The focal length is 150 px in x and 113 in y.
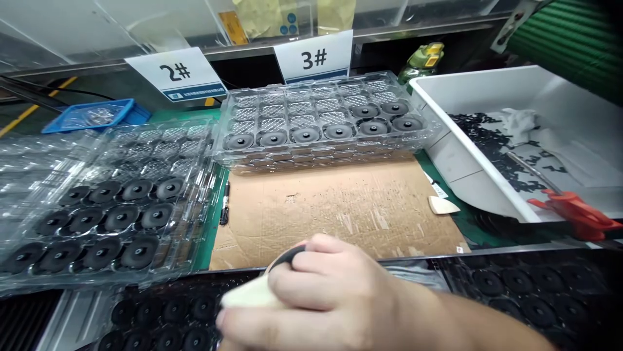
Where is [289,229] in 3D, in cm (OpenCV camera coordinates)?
(-4.3, 15.6, 32.6)

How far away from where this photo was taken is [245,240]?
1.052 ft

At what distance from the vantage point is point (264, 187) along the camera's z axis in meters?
0.39

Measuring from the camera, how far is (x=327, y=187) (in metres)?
0.37

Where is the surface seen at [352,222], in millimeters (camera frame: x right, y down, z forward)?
(94, 133, 324)

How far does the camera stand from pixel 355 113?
14.38 inches

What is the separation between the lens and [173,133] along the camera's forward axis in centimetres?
43.1

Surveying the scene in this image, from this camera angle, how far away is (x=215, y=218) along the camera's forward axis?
0.36 m

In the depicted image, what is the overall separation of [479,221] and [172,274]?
571 mm

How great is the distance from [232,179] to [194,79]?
1.423 feet

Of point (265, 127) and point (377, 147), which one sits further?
point (265, 127)

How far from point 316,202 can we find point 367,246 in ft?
0.50

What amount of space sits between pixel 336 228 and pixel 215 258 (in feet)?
0.85

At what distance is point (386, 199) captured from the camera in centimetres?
34.2

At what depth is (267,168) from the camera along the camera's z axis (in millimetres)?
387

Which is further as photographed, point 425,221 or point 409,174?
point 409,174

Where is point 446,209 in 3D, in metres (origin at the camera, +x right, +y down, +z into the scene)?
(0.285, 0.095, 0.311)

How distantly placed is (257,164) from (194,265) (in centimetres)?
29.5

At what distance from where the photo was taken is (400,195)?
34.4cm

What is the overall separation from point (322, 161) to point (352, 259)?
300 mm

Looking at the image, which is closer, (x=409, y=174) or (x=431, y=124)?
(x=431, y=124)
